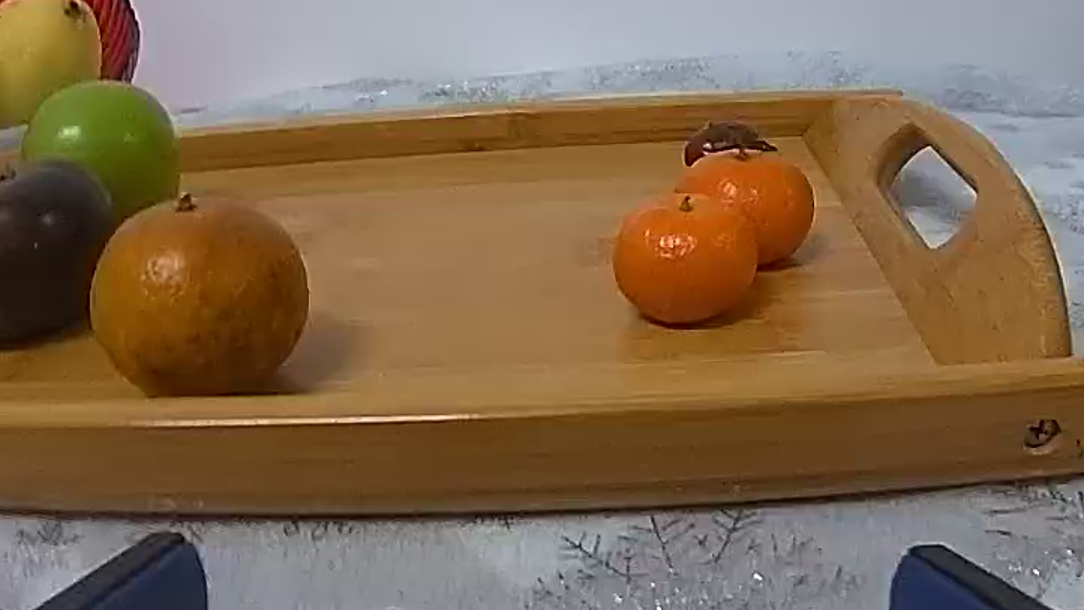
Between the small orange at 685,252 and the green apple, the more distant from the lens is the green apple.
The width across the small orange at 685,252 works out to 1.4 in.
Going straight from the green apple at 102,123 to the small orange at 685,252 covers 8.2 in.
